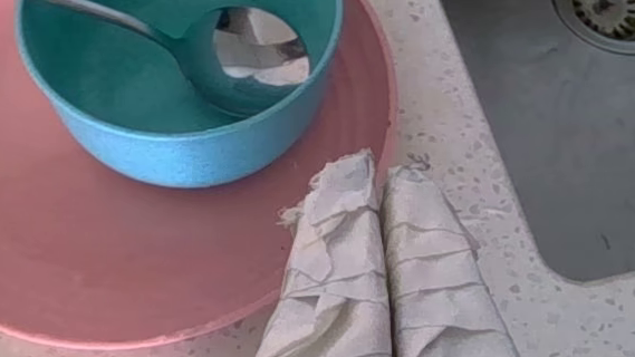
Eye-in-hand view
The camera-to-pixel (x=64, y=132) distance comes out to 29.0 cm.
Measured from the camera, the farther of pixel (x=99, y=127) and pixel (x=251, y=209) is pixel (x=251, y=209).
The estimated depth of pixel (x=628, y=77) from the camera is 60.9 cm.
